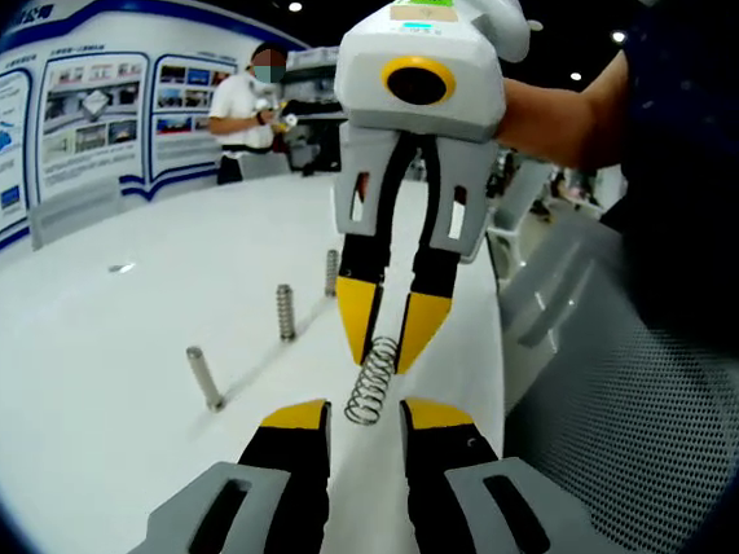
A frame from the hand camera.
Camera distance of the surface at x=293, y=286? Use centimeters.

35.3 cm.

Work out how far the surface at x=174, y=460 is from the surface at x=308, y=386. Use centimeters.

12.8 cm.

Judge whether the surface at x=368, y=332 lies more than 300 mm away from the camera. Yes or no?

No.

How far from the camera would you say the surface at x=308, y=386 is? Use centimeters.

21.1 cm.

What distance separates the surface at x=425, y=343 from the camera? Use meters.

0.132 m.

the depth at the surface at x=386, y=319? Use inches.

12.1 in.

